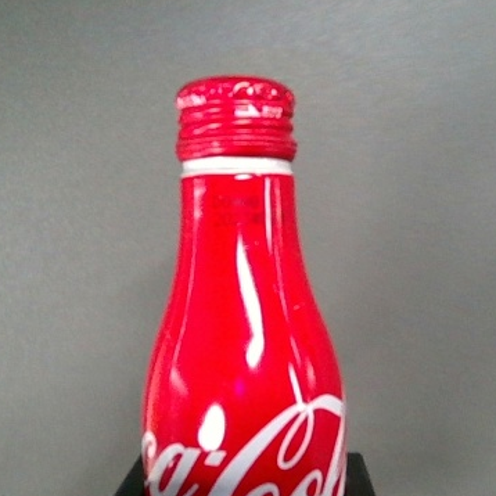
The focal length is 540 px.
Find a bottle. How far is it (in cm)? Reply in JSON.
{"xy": [241, 409], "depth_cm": 10.7}
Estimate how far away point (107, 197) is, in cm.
24.7
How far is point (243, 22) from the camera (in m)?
0.239
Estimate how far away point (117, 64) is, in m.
0.239
